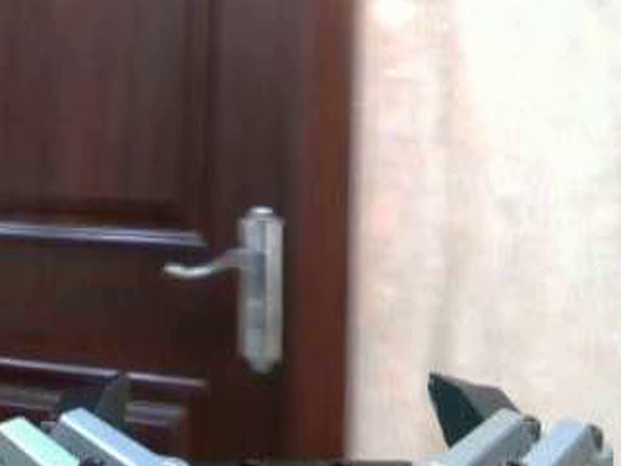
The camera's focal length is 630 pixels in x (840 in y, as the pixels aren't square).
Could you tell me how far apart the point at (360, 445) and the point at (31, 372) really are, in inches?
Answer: Around 17.9in, point to point.
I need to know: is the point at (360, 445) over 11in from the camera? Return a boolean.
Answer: True
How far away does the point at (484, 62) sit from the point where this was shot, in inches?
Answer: Depth: 24.9in.
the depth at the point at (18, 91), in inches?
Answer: Somewhere near 32.0in.
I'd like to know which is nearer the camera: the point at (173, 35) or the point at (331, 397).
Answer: The point at (331, 397) is closer.
